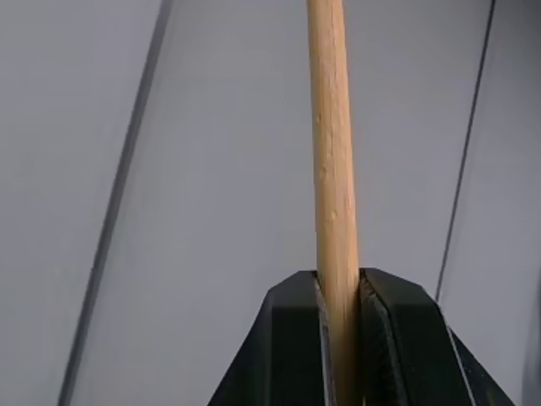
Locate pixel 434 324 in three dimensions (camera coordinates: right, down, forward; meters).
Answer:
(0.021, 0.016, 0.074)

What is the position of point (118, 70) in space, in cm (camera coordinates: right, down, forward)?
(-23.8, -20.6, 94.0)

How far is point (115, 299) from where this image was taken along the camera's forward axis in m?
0.97

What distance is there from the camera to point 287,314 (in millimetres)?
75

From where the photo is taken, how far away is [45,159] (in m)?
0.85

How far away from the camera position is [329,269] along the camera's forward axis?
0.304 feet

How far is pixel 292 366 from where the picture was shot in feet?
0.22

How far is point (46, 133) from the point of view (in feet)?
2.79

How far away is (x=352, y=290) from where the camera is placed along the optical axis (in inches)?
3.60

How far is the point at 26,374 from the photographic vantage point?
2.734 ft

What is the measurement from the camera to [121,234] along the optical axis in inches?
38.23

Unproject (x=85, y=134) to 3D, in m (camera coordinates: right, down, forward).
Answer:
(-0.278, -0.102, 0.898)
